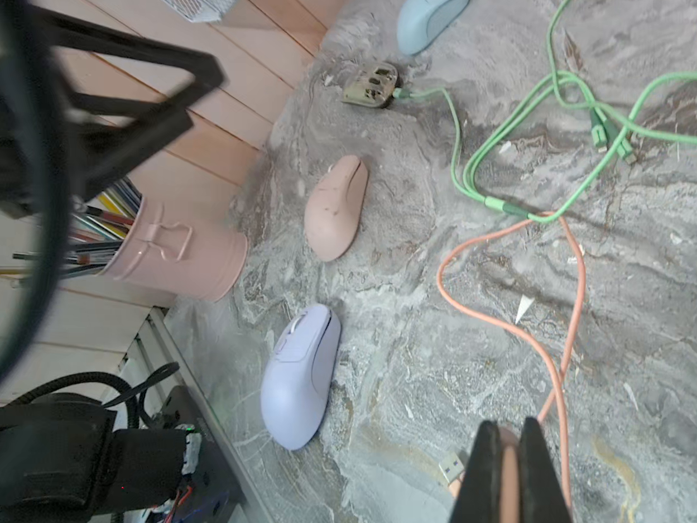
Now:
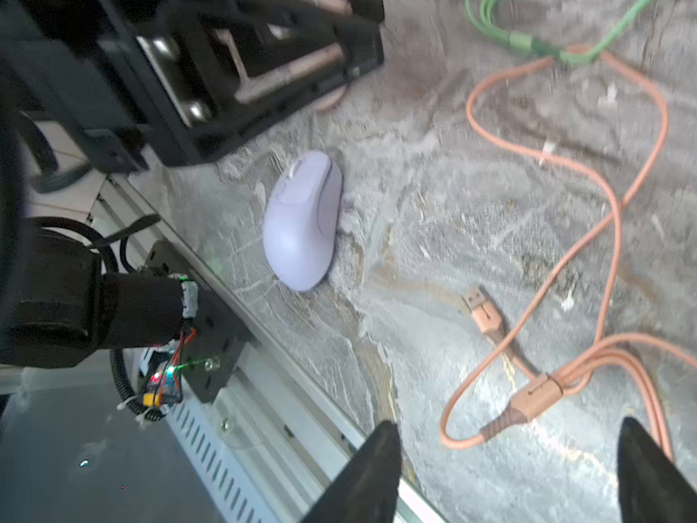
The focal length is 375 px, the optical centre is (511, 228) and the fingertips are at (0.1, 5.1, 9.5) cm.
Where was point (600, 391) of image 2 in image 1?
out of view
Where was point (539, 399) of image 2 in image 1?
out of view
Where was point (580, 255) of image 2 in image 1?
[556, 425]
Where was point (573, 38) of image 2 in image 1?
[544, 200]
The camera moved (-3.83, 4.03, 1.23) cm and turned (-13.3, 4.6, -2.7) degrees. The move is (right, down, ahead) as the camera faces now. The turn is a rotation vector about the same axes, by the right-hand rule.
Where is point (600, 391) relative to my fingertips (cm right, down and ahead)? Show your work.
Same point in image 1: out of view, so can't triangulate
Depth: about 21.1 cm
Right of the camera: about 5.0 cm
Down from the camera: about 8.6 cm
Offset = (right, down, depth) - fingertips = (5.0, 8.6, 21.1) - (0.1, 5.1, 9.5) = (4.9, 3.5, 11.6) cm
Between the fingers? no
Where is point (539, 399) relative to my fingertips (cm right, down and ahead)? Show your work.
Same point in image 1: out of view, so can't triangulate
Depth: about 18.2 cm
Right of the camera: about 1.4 cm
Down from the camera: about 7.8 cm
Offset = (right, down, depth) - fingertips = (1.4, 7.8, 18.2) - (0.1, 5.1, 9.5) = (1.3, 2.7, 8.7) cm
Between the fingers? no
